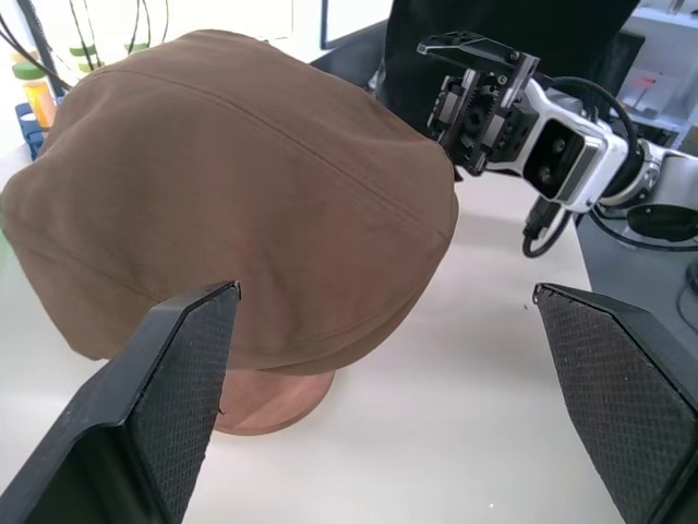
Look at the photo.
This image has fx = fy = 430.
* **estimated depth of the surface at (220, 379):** 95 mm.
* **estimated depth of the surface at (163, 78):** 187 mm.
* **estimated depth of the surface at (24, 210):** 181 mm.
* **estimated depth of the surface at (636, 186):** 348 mm.
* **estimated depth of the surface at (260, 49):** 219 mm.
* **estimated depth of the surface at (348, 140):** 191 mm.
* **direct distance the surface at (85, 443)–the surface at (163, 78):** 174 mm.
